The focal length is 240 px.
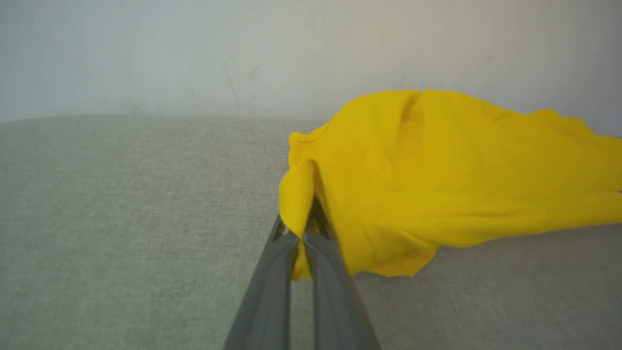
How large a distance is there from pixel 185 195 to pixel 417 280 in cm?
17.2

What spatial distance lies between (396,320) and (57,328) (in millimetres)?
176

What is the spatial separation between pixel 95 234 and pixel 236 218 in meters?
0.090

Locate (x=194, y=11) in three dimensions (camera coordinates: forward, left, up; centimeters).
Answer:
(29.6, 14.9, 22.3)

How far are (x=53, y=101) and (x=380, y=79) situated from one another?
54.2 centimetres

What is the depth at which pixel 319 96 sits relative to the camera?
0.387 metres

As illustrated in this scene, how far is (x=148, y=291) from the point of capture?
0.419 ft

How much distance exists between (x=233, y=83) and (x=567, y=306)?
0.435 meters

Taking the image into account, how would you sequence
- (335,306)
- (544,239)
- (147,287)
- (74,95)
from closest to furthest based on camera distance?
(335,306) < (147,287) < (544,239) < (74,95)

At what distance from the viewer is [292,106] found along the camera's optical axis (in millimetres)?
398

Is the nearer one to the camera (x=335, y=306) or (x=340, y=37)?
(x=335, y=306)

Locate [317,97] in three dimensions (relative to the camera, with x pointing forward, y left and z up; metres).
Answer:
(0.387, -0.010, 0.144)

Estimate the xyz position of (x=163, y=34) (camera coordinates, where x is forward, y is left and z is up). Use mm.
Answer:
(313, 200, 206)

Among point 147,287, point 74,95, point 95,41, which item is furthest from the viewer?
point 74,95

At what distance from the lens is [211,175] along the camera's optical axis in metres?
0.197

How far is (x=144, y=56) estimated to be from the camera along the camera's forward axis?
0.333m

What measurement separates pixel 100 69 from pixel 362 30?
0.389 m

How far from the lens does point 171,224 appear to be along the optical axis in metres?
0.159

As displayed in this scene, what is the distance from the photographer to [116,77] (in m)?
0.354

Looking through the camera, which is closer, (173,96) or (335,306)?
(335,306)

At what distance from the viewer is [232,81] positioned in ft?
1.200

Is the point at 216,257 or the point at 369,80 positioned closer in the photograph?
the point at 216,257

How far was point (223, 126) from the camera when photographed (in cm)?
25.8
